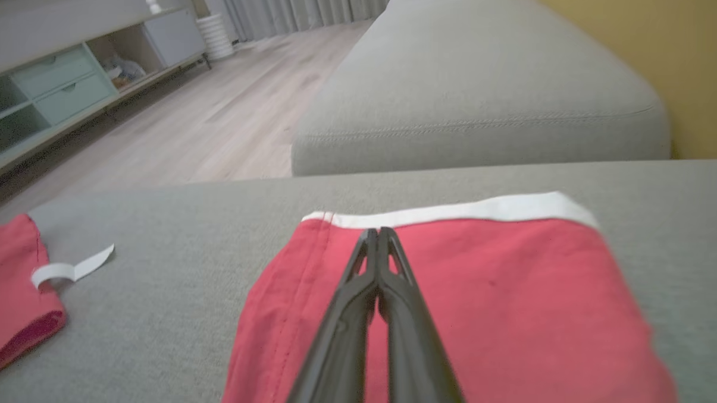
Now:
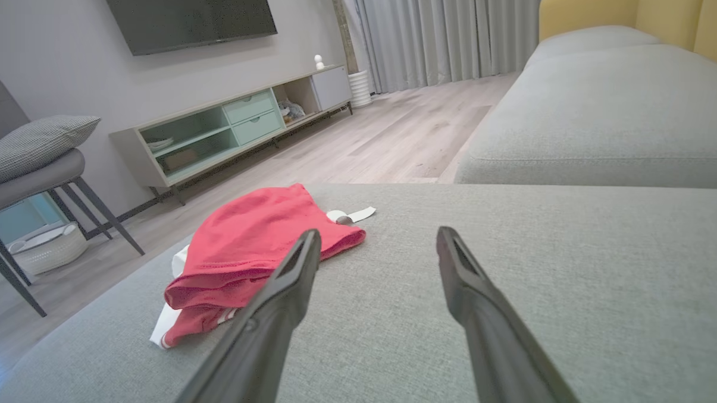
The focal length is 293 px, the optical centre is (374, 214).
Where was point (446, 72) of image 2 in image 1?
[316, 15]
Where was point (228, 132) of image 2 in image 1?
[30, 109]
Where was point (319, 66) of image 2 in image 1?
[155, 10]
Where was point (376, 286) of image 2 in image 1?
out of view
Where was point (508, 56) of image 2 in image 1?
out of view
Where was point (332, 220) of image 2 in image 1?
[35, 286]
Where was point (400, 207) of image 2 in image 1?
[152, 241]
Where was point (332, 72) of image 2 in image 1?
[172, 17]
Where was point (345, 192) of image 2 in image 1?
[104, 213]
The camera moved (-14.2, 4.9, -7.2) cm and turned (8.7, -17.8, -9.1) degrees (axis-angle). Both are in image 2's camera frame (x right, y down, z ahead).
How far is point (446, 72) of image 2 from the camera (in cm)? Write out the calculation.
In image 1: (316, 15)
Lens distortion: small
With the camera's turn undone = (316, 15) rotated by (-8.7, 17.8, 9.1) degrees = (435, 75)
Shift in x = 435 - 446 = -11 px
Pixels from centre = 435 - 374 = 61 px
Depth = (focal length * move right - pixels from centre * move ahead) / shift = (293 * (-14.2) - 61 * (-7.2)) / (-11) = (-4160.6 - (-439.2)) / (-11) = -3721.4 / (-11) = 338.3 cm
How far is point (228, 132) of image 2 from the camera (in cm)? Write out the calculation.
In image 1: (30, 109)
Lens distortion: too large to triangulate
Depth ≈ 200.8 cm
